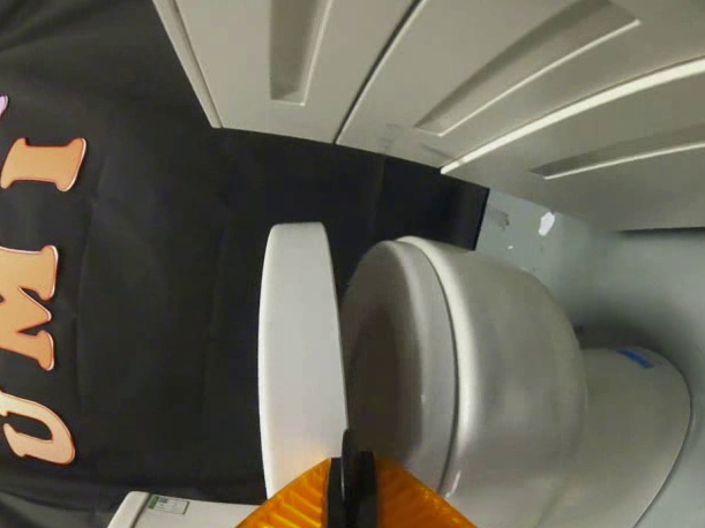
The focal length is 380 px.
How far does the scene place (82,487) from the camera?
2.763ft

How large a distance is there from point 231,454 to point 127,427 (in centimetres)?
34.6

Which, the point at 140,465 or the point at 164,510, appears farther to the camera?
the point at 140,465

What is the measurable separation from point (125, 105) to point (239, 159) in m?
0.401

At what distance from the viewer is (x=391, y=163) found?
98.6cm

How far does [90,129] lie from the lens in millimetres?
799

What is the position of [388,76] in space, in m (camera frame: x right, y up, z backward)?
(0.020, 0.127, -0.196)

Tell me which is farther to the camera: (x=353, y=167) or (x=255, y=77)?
(x=353, y=167)

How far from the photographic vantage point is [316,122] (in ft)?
0.976

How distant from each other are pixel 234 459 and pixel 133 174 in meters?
1.008

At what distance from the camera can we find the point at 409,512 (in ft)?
0.295

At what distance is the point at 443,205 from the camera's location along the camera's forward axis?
3.377 feet

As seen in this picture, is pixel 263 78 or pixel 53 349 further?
pixel 53 349

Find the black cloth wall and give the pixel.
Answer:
[155, 341]

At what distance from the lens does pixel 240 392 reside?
3.203 feet

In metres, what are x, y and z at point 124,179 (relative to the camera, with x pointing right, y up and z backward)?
(-0.591, 0.274, -0.840)

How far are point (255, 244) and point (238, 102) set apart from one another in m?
0.697

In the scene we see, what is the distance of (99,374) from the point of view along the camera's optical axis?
86.0 cm

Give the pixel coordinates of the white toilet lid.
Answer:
(300, 352)
